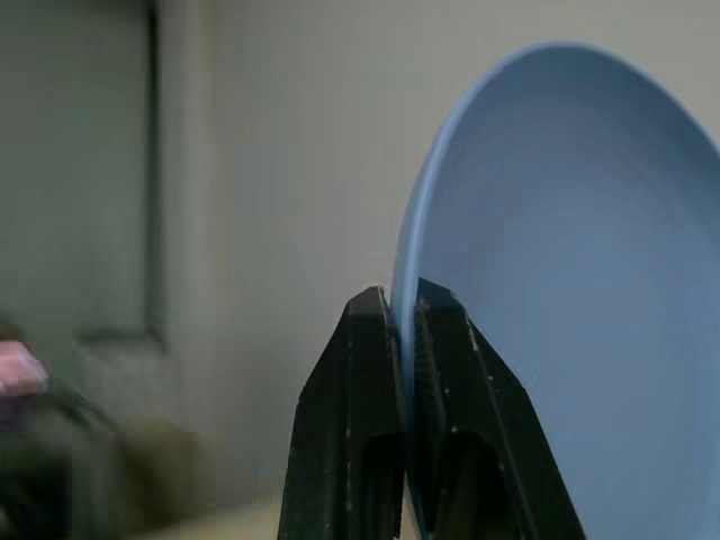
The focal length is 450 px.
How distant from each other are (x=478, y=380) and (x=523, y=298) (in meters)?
0.072

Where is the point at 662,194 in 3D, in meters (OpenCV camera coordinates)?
(0.115, -0.028, 0.165)

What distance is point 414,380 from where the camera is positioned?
0.075 meters

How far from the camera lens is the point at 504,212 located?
0.423 feet

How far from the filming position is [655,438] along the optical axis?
0.483ft

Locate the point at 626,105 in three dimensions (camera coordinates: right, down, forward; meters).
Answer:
(0.093, -0.056, 0.152)

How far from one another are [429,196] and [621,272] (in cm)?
10.3

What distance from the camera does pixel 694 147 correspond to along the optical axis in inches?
6.43

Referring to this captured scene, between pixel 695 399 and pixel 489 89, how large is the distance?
0.130 metres

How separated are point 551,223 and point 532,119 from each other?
0.032m

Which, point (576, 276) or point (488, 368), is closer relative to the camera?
point (488, 368)

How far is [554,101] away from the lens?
135 millimetres

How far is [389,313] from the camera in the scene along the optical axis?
0.080 m

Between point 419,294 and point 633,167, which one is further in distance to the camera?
point 633,167

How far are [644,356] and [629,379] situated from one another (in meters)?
0.011

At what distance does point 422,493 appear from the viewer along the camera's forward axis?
68 millimetres

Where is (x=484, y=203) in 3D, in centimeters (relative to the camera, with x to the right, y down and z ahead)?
(3.6, -1.8, 12.5)

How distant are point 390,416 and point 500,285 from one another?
0.076 meters

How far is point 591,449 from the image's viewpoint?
0.138 metres

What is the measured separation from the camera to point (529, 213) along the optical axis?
134mm
